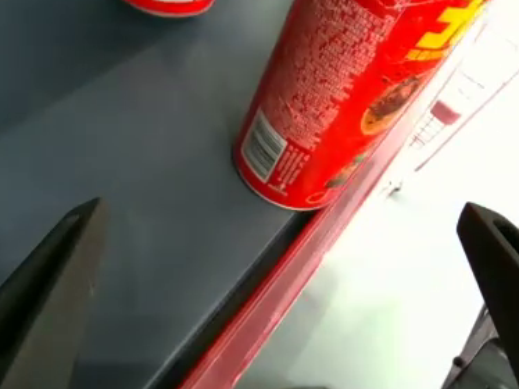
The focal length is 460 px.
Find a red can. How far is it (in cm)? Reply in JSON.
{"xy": [373, 29], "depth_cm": 16.1}
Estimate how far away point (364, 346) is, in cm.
126.4
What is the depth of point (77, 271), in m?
0.101
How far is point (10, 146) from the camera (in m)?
0.220
